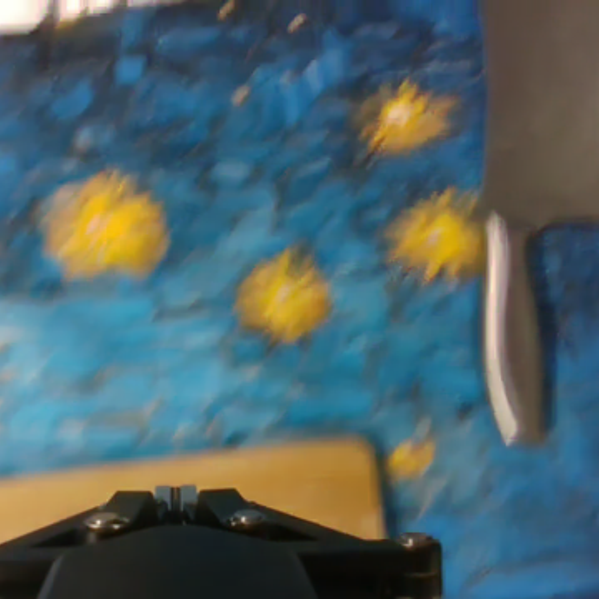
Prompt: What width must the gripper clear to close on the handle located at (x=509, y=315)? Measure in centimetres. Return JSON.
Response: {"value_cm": 2.9}

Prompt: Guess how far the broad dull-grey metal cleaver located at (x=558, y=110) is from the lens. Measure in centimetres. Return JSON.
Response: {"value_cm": 42.3}

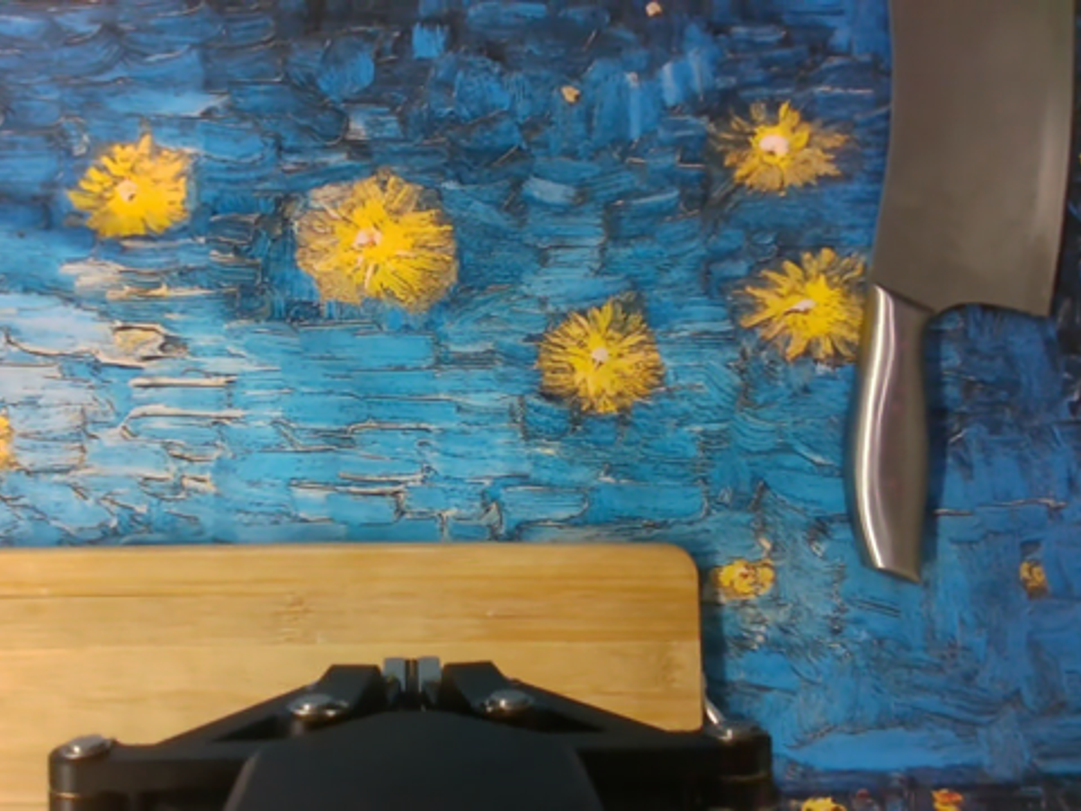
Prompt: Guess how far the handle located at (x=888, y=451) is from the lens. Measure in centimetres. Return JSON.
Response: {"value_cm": 42.0}

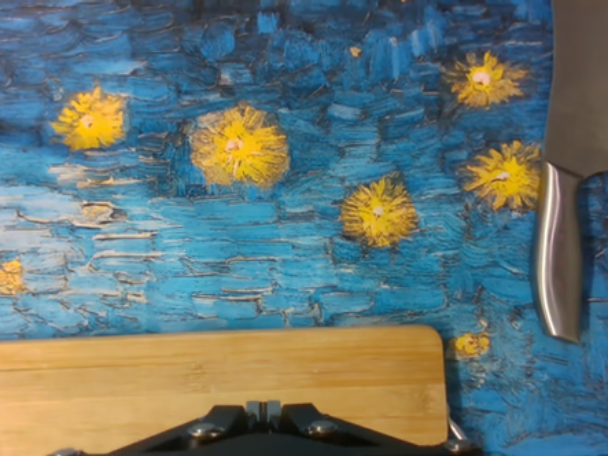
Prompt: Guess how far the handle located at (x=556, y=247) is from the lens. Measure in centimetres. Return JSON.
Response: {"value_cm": 41.8}

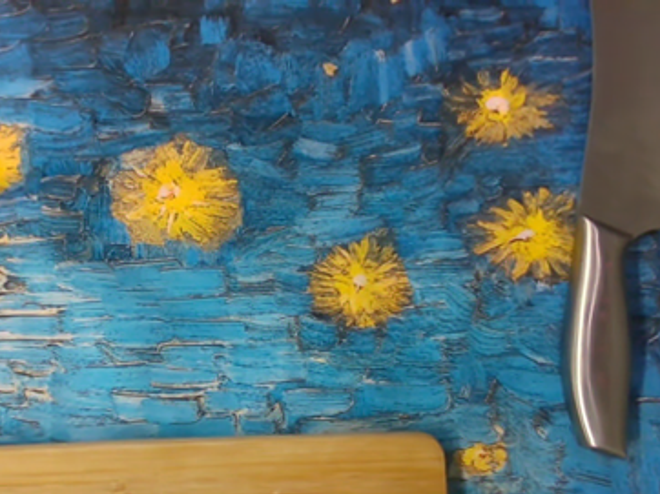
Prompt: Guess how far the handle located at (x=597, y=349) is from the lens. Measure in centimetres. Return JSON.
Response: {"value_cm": 41.8}

